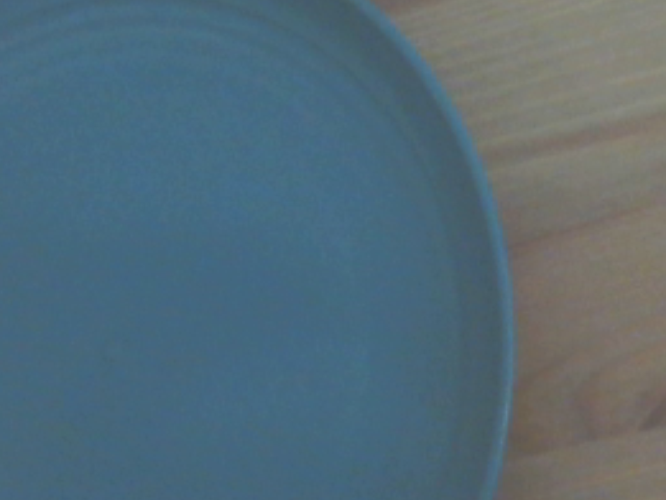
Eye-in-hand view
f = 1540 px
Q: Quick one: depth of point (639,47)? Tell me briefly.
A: Estimated at 33.8 cm.
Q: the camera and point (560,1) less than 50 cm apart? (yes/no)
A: Yes
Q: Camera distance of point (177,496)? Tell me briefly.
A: 35.2 cm from the camera.
